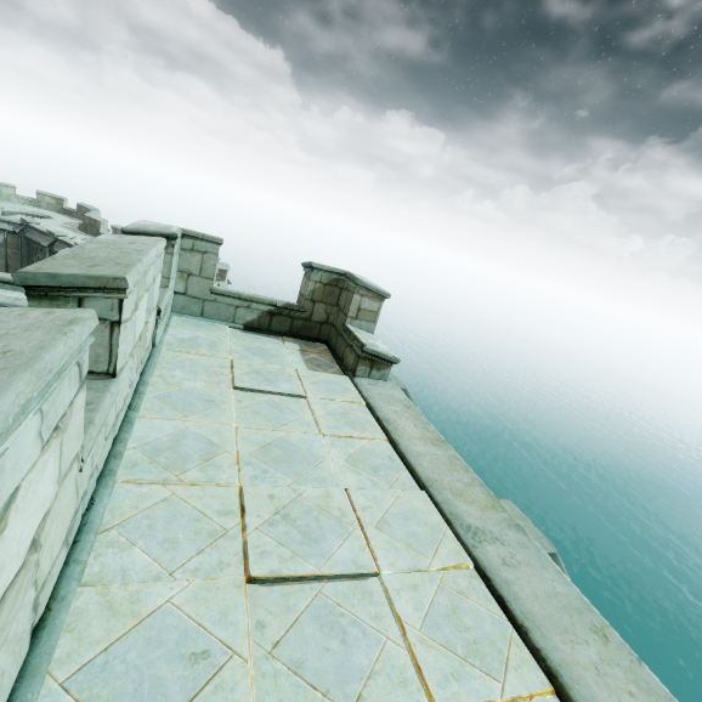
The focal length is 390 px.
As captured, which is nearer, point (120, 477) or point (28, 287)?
point (28, 287)

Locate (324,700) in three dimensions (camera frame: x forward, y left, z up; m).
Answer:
(1.87, 0.13, -1.73)

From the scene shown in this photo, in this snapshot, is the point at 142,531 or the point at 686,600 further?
the point at 686,600

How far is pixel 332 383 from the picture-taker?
558cm

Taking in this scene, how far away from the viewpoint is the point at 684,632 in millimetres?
40661

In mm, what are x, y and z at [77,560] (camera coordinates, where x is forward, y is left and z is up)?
(2104, 1511, -1159)

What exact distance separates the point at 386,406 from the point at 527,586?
2.74m

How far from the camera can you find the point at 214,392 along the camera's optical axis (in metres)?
4.34

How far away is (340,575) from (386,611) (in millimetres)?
361

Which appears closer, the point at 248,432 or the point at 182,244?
the point at 248,432

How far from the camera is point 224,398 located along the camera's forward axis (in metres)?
4.28

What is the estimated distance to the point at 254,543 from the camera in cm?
258

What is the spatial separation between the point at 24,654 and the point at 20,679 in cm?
9

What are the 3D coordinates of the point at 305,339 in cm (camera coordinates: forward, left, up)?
(715, 84, 20)

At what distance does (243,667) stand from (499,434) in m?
84.5

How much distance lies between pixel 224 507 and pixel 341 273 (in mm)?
4892

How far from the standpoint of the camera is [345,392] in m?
5.39

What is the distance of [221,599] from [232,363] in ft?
11.2

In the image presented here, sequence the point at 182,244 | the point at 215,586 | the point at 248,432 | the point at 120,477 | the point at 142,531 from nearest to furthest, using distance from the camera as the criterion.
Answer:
the point at 215,586 < the point at 142,531 < the point at 120,477 < the point at 248,432 < the point at 182,244

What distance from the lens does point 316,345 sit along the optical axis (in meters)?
7.07

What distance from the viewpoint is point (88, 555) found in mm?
2176

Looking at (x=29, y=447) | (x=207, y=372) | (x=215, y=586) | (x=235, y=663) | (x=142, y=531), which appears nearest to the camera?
(x=29, y=447)

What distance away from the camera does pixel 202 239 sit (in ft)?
20.0
